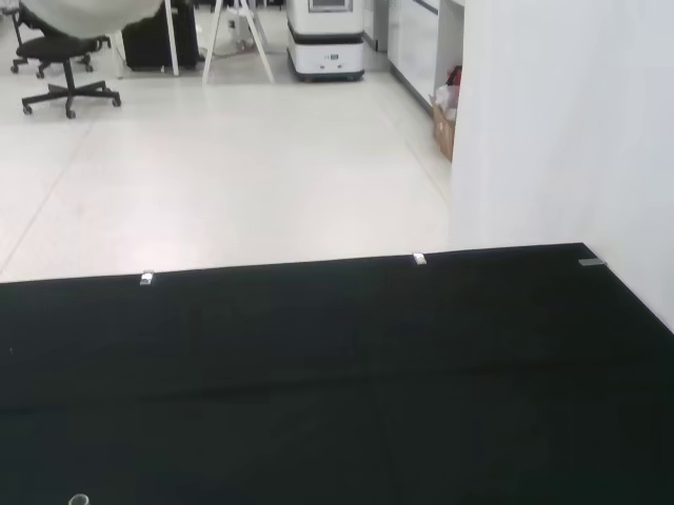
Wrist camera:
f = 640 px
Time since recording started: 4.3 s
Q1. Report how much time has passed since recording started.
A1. 4.3 s

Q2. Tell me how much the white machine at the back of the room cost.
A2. The photo can't show what the machine cost, so I can't tell.

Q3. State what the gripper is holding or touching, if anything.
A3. The gripper doesn't appear to be holding or touching anything.

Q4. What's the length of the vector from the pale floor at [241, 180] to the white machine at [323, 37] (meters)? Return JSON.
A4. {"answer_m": 1.85}

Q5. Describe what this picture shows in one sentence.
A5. A black-covered surface fills the foreground, with a pale-floored room behind it containing office chairs, a white machine and white cabinets.

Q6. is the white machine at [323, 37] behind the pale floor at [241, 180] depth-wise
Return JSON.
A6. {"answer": true}

